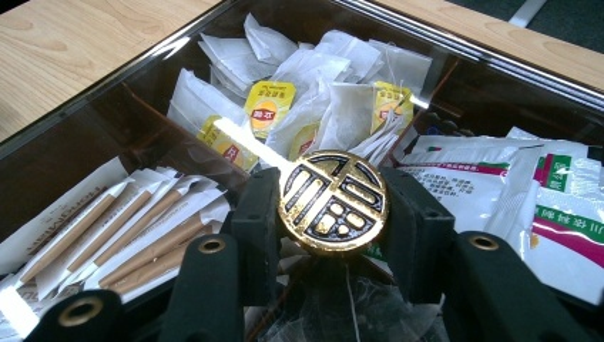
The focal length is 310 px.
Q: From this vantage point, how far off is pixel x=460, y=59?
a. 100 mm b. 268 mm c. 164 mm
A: c
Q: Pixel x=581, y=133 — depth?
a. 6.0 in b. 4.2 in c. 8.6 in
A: a
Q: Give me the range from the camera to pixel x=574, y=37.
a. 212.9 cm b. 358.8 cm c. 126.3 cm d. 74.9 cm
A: c
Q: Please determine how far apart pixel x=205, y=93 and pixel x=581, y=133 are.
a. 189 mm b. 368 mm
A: a
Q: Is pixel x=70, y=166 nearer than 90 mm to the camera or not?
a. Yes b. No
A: b
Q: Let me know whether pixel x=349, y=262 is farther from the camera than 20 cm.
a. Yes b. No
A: b
